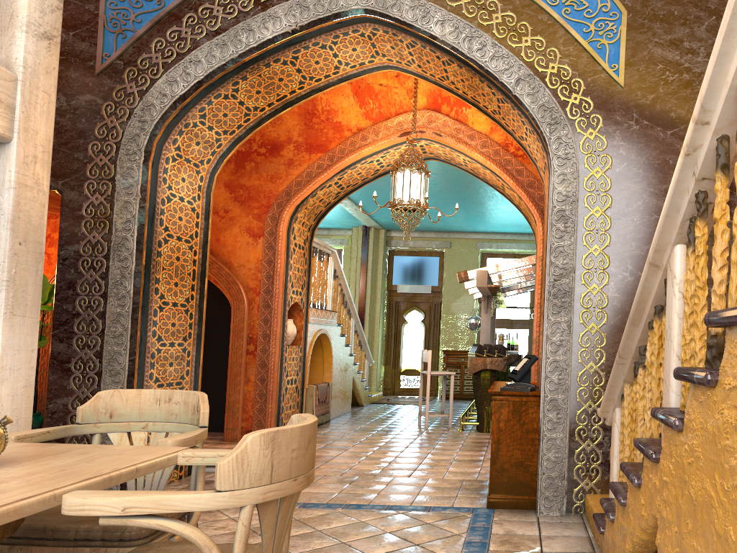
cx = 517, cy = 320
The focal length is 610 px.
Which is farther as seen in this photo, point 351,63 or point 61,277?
point 351,63

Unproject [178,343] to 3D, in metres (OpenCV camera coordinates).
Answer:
(-3.34, 0.22, 6.07)

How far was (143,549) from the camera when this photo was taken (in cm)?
222

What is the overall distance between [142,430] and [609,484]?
262 centimetres

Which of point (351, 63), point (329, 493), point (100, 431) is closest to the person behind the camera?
point (100, 431)

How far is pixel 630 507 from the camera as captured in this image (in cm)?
326

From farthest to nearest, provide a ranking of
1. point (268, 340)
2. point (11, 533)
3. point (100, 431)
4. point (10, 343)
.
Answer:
point (268, 340)
point (10, 343)
point (100, 431)
point (11, 533)

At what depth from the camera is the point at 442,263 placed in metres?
16.6

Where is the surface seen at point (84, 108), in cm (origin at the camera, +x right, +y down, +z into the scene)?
(-390, -190, 549)

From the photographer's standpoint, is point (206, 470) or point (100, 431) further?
point (100, 431)

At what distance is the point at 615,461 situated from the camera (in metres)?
4.22

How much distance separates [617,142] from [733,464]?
13.8 feet

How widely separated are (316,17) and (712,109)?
448cm

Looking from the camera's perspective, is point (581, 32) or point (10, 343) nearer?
point (10, 343)

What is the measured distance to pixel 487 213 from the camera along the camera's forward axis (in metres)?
14.0

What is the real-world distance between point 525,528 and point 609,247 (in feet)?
8.08

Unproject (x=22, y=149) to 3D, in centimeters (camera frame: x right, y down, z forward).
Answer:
(-272, -94, 336)

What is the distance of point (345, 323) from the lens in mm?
12160

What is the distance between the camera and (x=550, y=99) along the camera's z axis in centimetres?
538

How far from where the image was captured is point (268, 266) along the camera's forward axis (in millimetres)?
8621

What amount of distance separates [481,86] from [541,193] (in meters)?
2.90

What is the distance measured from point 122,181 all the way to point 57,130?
84cm

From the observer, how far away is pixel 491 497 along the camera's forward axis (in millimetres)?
5404
